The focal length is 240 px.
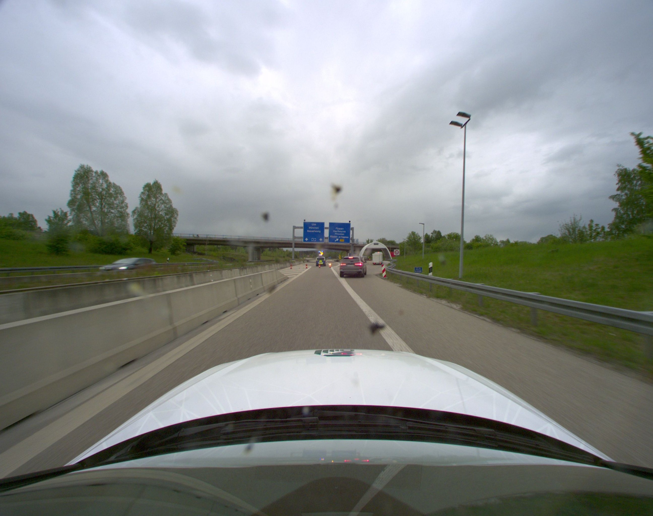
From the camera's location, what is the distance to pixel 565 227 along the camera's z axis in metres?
26.2

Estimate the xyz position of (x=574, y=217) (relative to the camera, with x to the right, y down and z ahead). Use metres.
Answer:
(25.14, -3.98, 25.23)

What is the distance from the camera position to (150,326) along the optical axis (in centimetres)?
414

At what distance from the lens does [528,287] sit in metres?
10.6

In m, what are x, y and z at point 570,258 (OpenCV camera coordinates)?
(13.66, 0.10, 13.92)

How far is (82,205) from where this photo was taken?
125 feet

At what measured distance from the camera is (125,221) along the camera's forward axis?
4242 cm

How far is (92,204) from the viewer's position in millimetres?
40753

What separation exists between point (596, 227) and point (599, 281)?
24425 mm

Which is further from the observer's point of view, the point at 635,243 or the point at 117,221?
the point at 117,221

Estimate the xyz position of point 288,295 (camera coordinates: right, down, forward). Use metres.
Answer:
(-1.77, 1.63, 10.28)

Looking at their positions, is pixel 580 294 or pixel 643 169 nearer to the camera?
pixel 580 294

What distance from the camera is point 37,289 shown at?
5.85 meters

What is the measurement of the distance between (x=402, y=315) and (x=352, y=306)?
183cm

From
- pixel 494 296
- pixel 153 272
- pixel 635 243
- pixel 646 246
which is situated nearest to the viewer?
pixel 494 296

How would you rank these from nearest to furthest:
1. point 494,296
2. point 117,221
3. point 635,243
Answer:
1. point 494,296
2. point 635,243
3. point 117,221

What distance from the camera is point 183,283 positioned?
11.8 meters

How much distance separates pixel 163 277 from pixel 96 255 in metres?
35.6

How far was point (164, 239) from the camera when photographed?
49702mm

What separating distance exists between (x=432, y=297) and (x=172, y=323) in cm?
848

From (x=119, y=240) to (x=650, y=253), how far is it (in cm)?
5585

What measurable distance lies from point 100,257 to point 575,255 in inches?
1870

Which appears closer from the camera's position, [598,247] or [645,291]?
[645,291]
